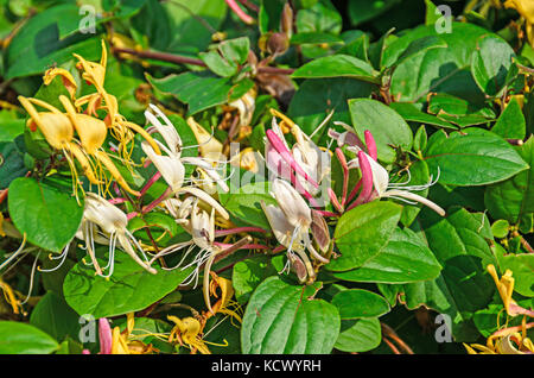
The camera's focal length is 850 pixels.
How long is the green leaf at x=118, y=288, measured along its longest visible side?
A: 0.084 metres
B: 0.045 metres
B: 0.045 metres
To pick up the elongated flower tube at x=382, y=180, how wide is it across?
A: 0.067 metres
B: 0.131 metres
C: 0.018 metres
D: 0.035 metres
C: 0.018 metres
how big is the elongated flower tube at x=382, y=180 lengthwise
A: 0.023 metres
B: 0.040 metres
C: 0.013 metres
B: 0.040 metres
